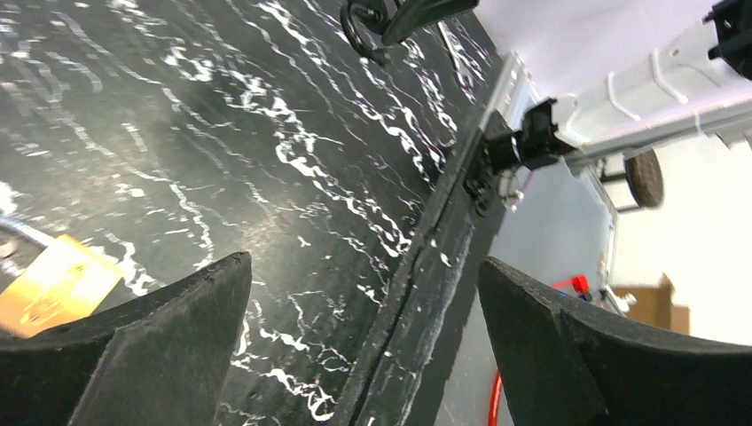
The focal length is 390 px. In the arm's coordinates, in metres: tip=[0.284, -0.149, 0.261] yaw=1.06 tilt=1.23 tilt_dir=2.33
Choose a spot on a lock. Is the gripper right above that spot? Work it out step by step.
Lock: at (56, 293)
Where the gripper would land: (183, 288)
Gap right in the picture ≈ -0.087 m
Gap up in the picture ≈ -0.008 m
Picture right, in the arm's axes = (cos(yaw), sin(yaw)) = (cos(1.06), sin(1.06)) = (0.489, 0.872)
Picture up, in the arm's axes = (-sin(yaw), cos(yaw)) = (-0.872, 0.489)
Move = gap right · picture right + gap up · picture up = -0.087 · (0.489, 0.872) + (-0.008) · (-0.872, 0.489) = (-0.036, -0.080) m
New position = tip + move = (0.284, -0.149) + (-0.036, -0.080) = (0.248, -0.229) m
Distance to move = √((-0.036)² + (-0.080)²) = 0.088 m
Lined up (within 0.02 m)? 0.088 ≥ 0.02, so no
